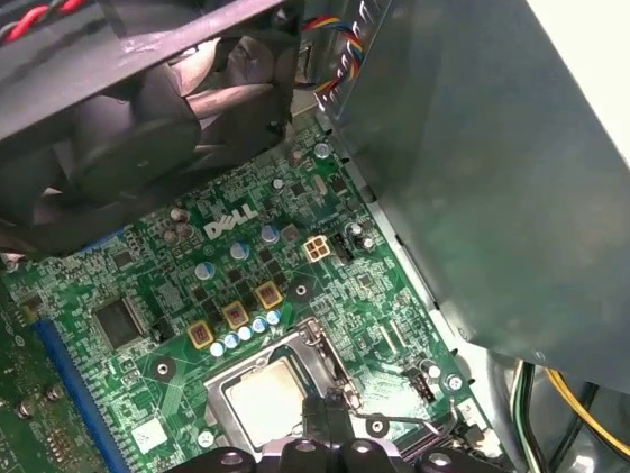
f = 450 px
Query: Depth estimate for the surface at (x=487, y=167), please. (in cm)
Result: 13.0 cm
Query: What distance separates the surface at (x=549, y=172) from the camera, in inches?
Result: 4.2 in
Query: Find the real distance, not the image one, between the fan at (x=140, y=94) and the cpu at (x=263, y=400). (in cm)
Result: 15.0 cm
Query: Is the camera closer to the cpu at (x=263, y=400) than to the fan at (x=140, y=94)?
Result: no
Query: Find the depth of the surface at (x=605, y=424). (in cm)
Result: 23.9 cm
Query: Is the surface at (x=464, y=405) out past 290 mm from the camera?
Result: no
